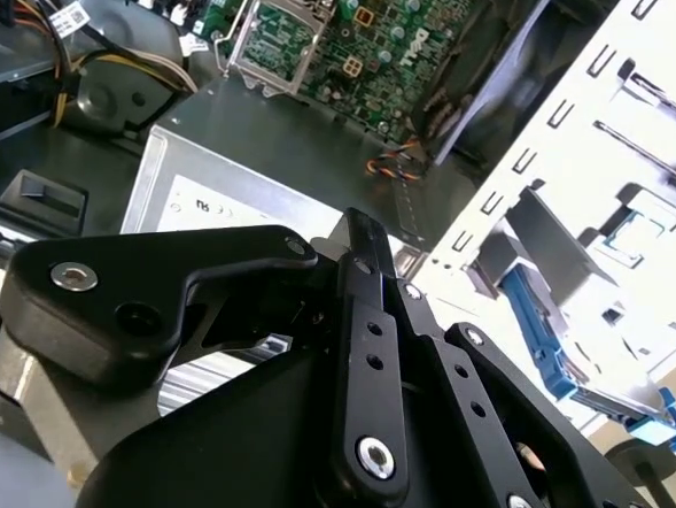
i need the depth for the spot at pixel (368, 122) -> About 337 millimetres from the camera.
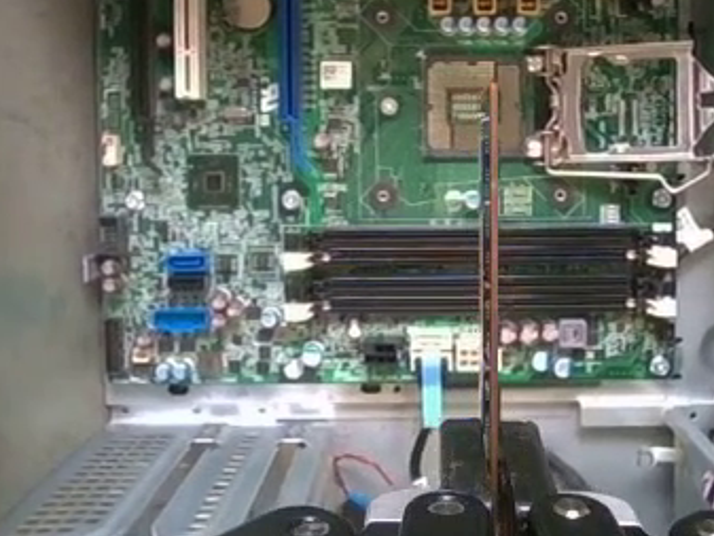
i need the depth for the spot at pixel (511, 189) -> About 349 millimetres from the camera.
